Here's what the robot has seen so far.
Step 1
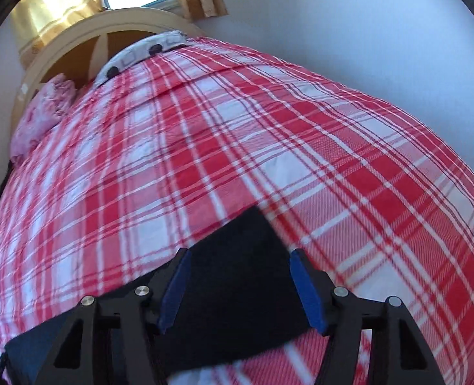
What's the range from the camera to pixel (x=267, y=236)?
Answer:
16.5 cm
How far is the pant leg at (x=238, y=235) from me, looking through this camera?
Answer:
17.2 cm
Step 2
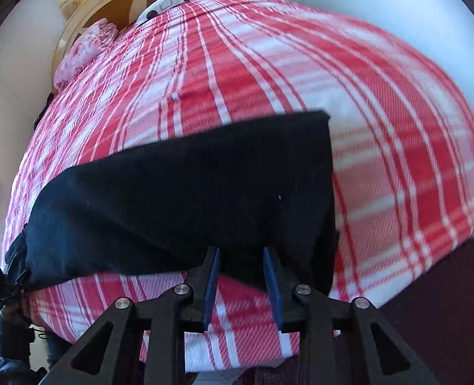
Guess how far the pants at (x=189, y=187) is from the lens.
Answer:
12.9 cm
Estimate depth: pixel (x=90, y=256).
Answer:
14.1 cm
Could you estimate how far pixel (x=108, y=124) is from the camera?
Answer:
23.3 cm
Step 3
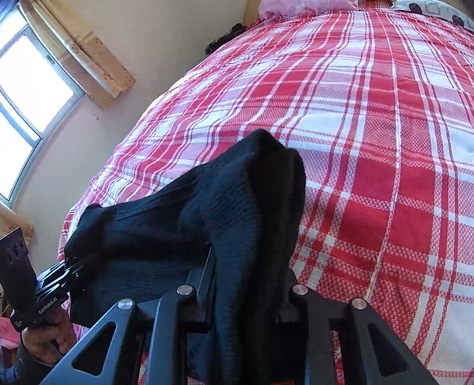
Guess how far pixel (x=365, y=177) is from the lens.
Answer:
13.0 cm
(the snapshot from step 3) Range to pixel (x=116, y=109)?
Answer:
111.0 cm
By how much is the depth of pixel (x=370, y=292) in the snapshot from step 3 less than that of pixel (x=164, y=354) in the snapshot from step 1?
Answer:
2.9 cm
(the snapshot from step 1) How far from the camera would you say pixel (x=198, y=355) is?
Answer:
11.4 cm
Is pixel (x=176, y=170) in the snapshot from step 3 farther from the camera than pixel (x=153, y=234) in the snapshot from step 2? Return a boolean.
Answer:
True
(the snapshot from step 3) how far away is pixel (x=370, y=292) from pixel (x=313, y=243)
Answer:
5.3 cm
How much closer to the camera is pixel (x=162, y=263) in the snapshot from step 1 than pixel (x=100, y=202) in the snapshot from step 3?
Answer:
17.9 cm
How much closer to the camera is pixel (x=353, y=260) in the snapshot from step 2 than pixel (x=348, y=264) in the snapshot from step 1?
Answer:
2.2 cm
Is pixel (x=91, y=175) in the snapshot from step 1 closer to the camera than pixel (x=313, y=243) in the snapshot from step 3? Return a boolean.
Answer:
False
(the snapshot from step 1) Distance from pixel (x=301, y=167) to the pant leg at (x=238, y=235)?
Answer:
9.8 cm
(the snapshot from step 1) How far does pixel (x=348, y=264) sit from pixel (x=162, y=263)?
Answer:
16.4 cm
